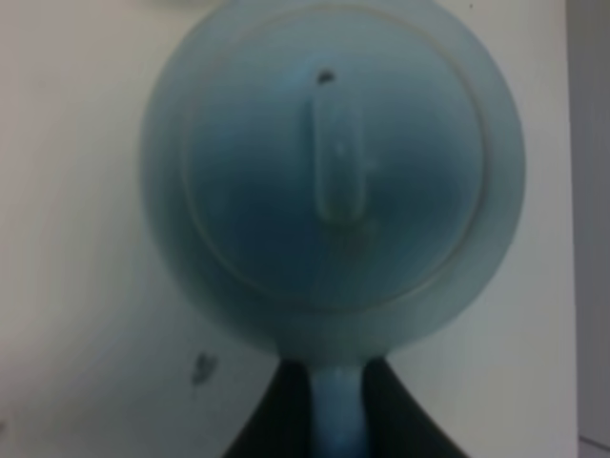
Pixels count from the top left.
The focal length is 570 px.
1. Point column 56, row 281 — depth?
18.7 centimetres.
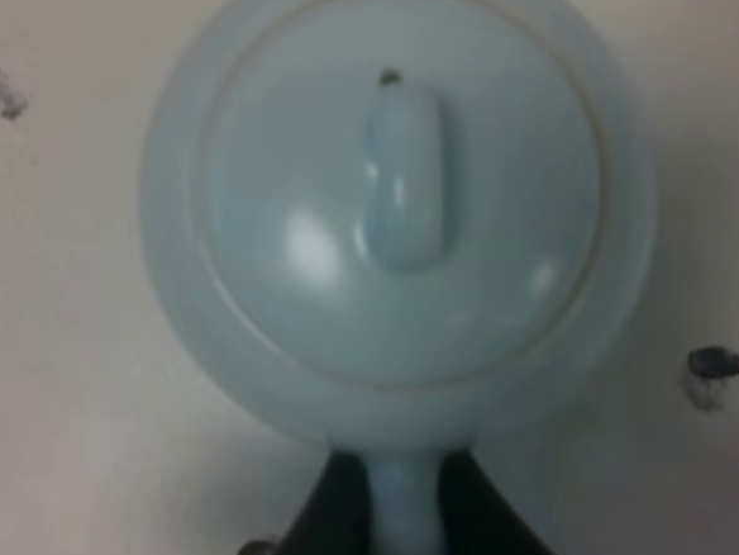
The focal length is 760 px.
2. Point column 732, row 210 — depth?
15.9 centimetres.
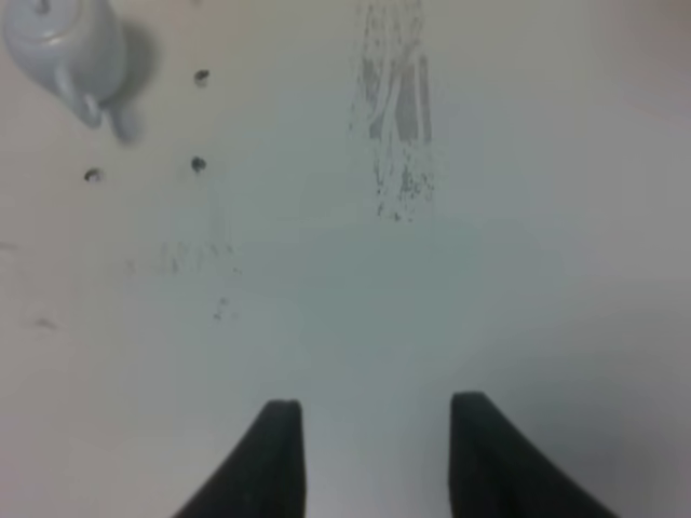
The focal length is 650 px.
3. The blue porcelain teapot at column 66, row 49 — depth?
39.8 centimetres.
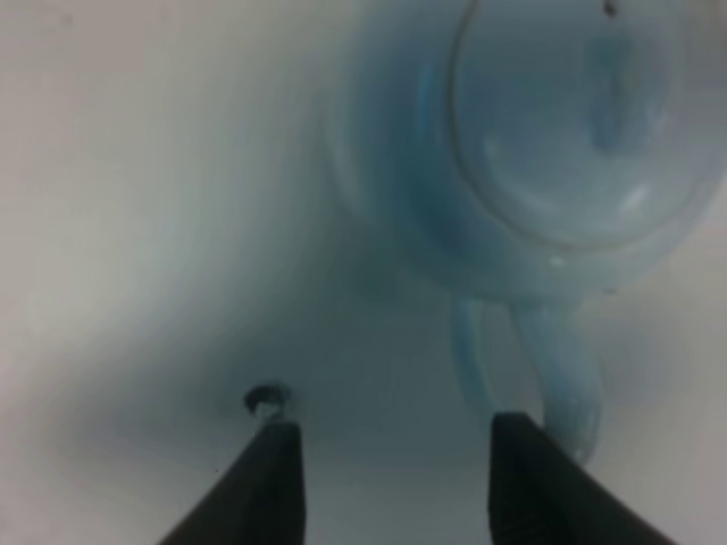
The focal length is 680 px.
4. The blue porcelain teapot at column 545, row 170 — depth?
17.7 centimetres.
